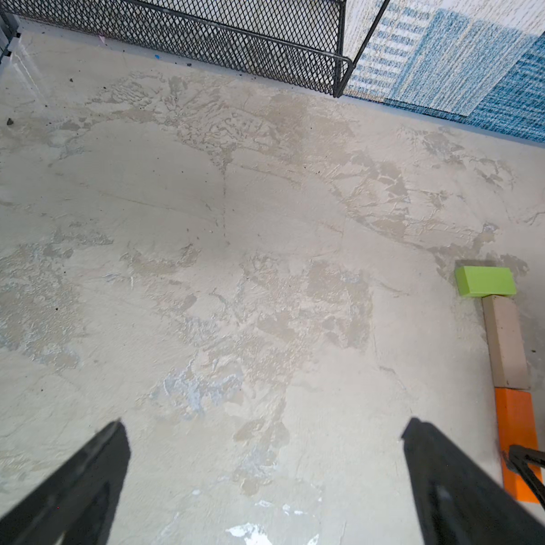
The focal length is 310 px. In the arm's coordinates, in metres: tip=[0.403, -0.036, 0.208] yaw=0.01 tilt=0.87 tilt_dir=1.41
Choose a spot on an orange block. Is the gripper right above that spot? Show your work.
Orange block: at (516, 434)
Spot straight below the gripper: (239, 413)
Gap right in the image ≈ 0.264 m
Gap up in the image ≈ -0.020 m
Image right, in the arm's axes = (cos(yaw), sin(yaw)) = (cos(0.01), sin(0.01)) = (1.000, 0.010)
Image up, in the arm's axes = (-sin(yaw), cos(yaw)) = (-0.010, 1.000)
Move = gap right * image right + gap up * image up = 0.264 * (1.000, 0.010) + (-0.020) * (-0.010, 1.000) = (0.264, -0.017) m
New position = tip + move = (0.403, -0.036) + (0.264, -0.017) = (0.667, -0.053) m
Length of the move = sqrt(0.264^2 + (-0.017)^2) = 0.265 m
Lined up (within 0.02 m)? 0.265 >= 0.02, so no
